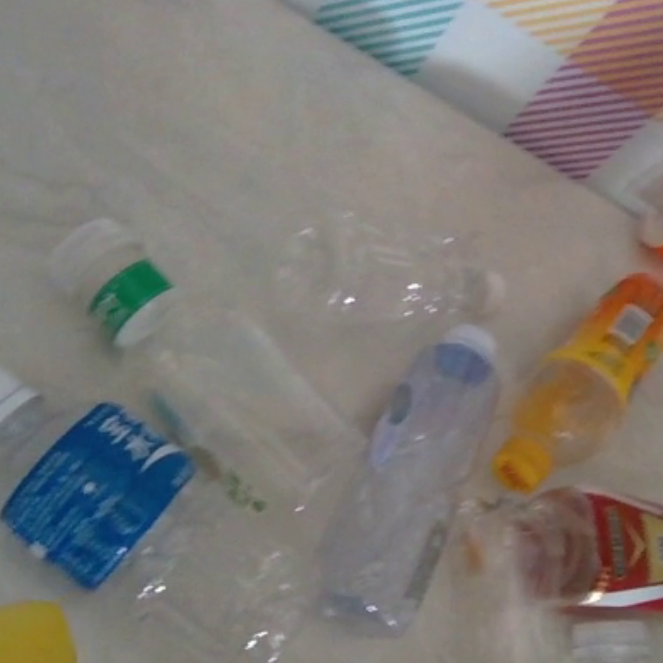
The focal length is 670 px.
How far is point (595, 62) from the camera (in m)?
0.50
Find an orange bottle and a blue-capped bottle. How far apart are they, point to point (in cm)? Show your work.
Orange bottle: pixel (576, 397), depth ≈ 41.1 cm
Blue-capped bottle: pixel (383, 544), depth ≈ 30.2 cm
Difference in the image plane ≈ 13.2 cm
Depth difference = 41.1 − 30.2 = 10.9 cm
Distance = √(difference in the image plane² + depth difference²) = √(13.2² + 10.9²) = 17.1 cm
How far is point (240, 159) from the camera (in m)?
0.41
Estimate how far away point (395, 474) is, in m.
0.32
